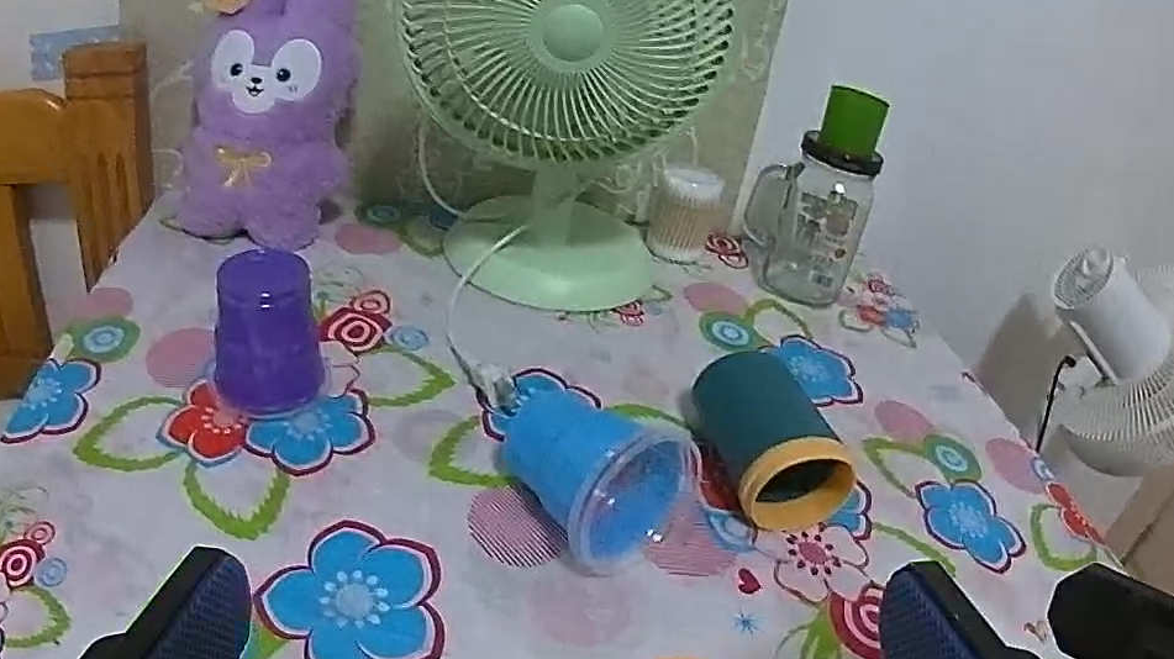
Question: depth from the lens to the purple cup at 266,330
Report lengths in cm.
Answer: Roughly 38.5 cm from the viewpoint.

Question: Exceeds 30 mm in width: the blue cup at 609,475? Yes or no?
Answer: yes

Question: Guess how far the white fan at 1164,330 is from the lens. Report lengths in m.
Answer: I'd estimate 0.691 m.

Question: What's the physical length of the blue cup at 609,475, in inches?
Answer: 3.6 in end to end.

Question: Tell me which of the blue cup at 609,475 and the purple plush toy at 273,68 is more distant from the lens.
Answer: I think the purple plush toy.

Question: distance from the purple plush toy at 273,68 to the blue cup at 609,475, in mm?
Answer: Just about 408 mm.

